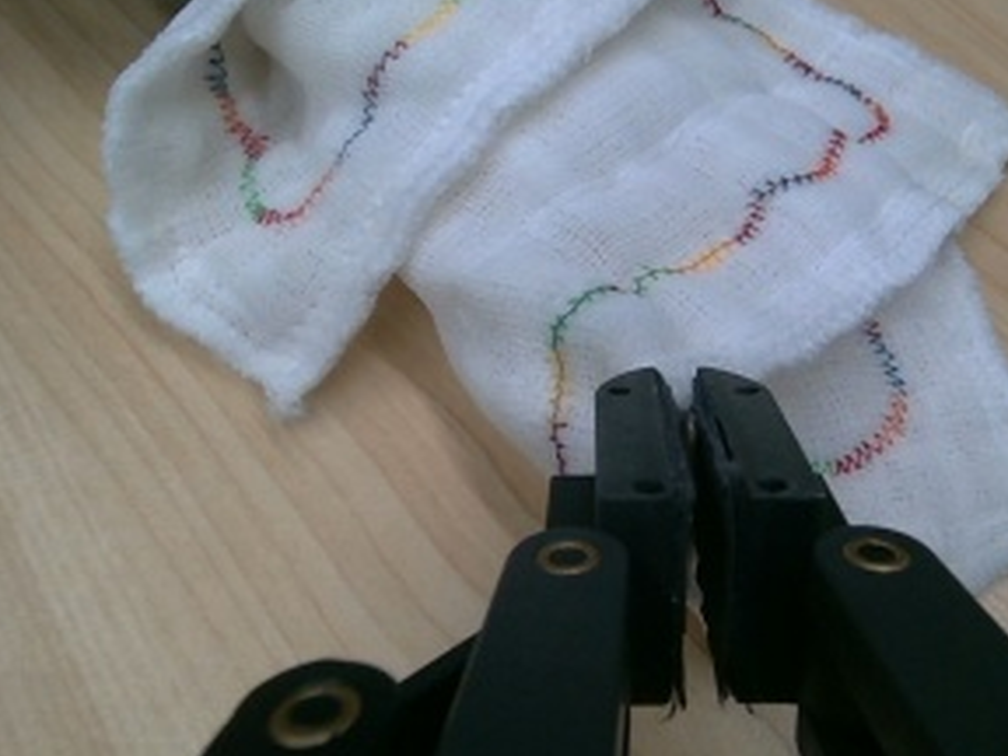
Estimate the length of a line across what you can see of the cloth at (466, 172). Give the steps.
Real size ≈ 16.2 cm
Endpoints: (120, 83), (981, 305)
Size in pixels = √((981 - 120)² + (305 - 83)²) = 889 px
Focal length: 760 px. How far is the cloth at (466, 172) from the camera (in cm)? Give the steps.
Distance from the camera = focal length × real size / size in pixels = 760 × 16.2 / 889 = 13.8 cm
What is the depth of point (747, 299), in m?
0.13
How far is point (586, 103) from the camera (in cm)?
14.3
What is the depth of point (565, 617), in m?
0.06
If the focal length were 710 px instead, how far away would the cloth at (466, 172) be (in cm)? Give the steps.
Distance from the camera = focal length × real size / size in pixels = 710 × 16.2 / 889 = 12.9 cm
